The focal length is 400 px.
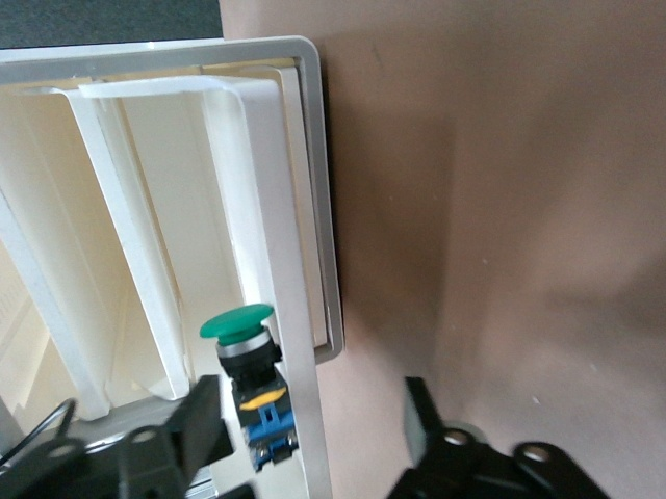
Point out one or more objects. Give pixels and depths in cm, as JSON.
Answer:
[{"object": "green-capped button", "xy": [246, 359], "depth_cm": 20.8}]

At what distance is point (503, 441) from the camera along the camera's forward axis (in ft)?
0.617

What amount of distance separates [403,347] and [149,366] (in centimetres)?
25.5

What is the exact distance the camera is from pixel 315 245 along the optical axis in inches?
13.67

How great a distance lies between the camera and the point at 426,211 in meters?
0.208

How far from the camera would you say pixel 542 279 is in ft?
0.477

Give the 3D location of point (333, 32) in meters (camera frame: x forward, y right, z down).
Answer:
(0.265, -0.002, -0.147)

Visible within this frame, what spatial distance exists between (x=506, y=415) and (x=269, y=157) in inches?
6.03

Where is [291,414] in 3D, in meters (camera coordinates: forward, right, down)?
(0.207, -0.023, 0.083)

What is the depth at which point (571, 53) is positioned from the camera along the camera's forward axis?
0.116 meters

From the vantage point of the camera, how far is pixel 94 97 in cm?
23.9

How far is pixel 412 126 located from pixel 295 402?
0.146 metres

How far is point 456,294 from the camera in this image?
199mm

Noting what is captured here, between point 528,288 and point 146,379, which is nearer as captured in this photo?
point 528,288

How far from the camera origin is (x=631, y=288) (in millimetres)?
115

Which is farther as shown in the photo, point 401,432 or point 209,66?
point 401,432

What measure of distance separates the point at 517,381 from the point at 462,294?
0.045m

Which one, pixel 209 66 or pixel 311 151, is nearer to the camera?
pixel 209 66
